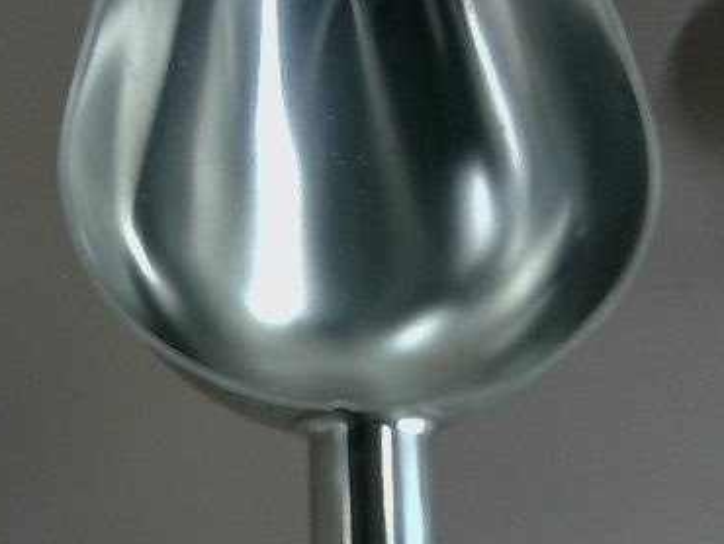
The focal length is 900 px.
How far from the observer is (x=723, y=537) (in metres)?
0.357

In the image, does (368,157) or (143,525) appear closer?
(368,157)

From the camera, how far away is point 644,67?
1.319ft

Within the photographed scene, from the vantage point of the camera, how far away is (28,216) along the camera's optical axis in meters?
0.352

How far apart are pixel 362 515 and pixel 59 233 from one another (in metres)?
0.279

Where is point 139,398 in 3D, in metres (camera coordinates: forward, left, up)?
(0.341, 0.085, -0.048)

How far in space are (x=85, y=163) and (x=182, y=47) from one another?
2.5 cm

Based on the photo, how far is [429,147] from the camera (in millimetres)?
144

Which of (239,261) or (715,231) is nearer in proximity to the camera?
(239,261)

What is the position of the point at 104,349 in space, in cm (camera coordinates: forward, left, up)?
(34.3, 10.0, -3.0)

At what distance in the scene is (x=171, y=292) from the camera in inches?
5.32

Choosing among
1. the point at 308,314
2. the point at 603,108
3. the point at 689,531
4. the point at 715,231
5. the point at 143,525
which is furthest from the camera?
the point at 715,231

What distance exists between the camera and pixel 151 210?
0.454ft

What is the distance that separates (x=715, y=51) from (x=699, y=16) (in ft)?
0.056

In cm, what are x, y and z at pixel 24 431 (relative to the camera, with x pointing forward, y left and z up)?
(33.2, 12.8, -6.0)

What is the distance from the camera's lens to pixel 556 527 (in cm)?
34.9

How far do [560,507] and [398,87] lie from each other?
248 millimetres

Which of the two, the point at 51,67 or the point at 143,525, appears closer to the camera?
the point at 143,525

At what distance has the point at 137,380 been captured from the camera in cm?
34.2

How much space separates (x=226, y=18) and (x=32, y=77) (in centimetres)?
25.0

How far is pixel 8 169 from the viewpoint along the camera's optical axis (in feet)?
1.168

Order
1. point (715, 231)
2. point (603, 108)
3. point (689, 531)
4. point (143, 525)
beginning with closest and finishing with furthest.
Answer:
point (603, 108) < point (143, 525) < point (689, 531) < point (715, 231)

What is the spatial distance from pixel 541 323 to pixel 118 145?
0.071 meters
